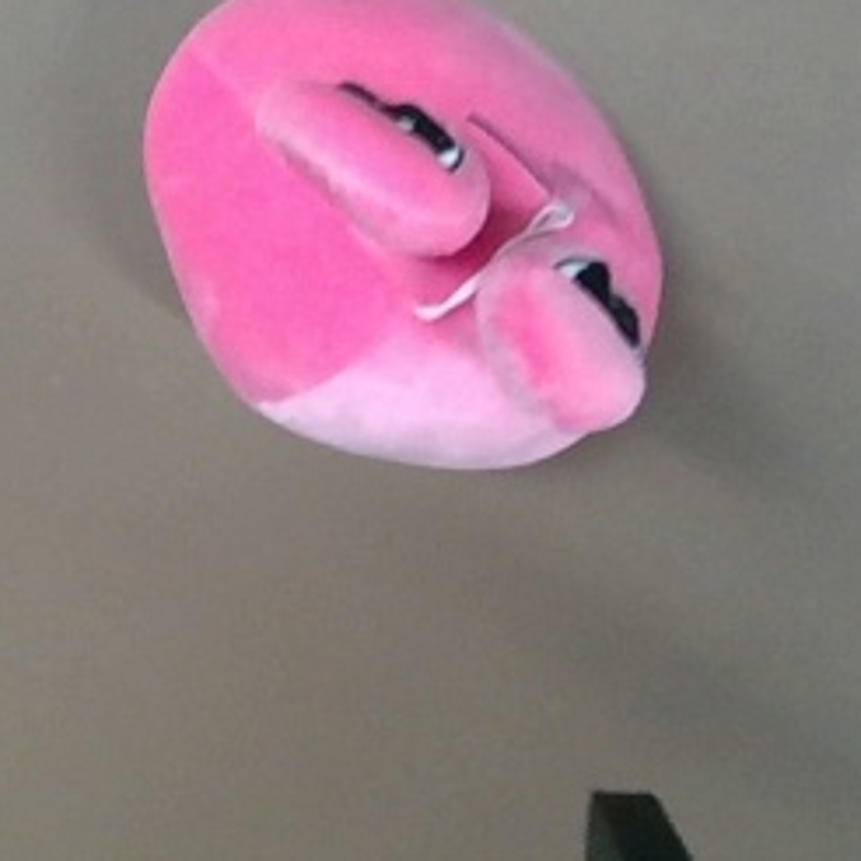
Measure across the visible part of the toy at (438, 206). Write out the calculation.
Physical size: about 14.5 cm
Edge pixels: (183, 300), (614, 143)
Size in pixels = sqrt((614 - 183)^2 + (300 - 143)^2) = 459 px
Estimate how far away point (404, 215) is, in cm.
33.2
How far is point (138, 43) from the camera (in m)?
0.515
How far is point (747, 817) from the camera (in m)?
0.558
